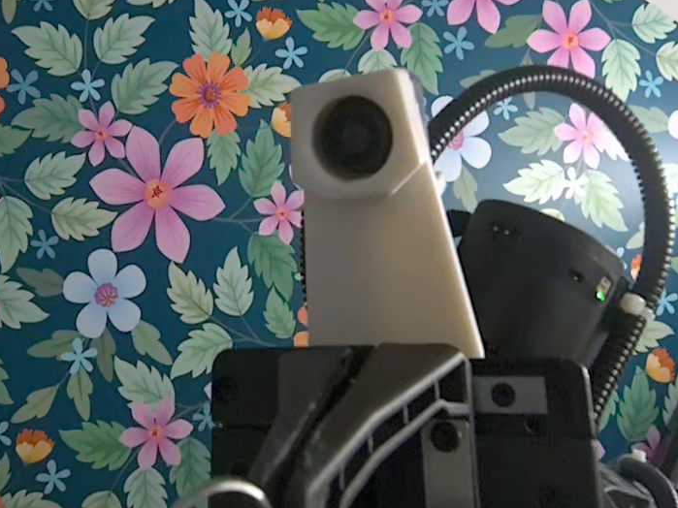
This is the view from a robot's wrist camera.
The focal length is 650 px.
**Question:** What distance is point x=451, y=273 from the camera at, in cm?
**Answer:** Maybe 20.0 centimetres.

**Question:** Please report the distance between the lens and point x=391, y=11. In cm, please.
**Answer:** Maybe 75.7 centimetres.

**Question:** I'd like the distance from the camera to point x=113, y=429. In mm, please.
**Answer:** The depth is 675 millimetres.

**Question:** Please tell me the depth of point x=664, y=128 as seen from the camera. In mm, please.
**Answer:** Estimated at 851 millimetres.

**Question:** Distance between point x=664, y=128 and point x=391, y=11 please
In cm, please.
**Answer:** I get 35.0 centimetres.

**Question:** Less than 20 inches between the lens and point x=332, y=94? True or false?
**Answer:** True

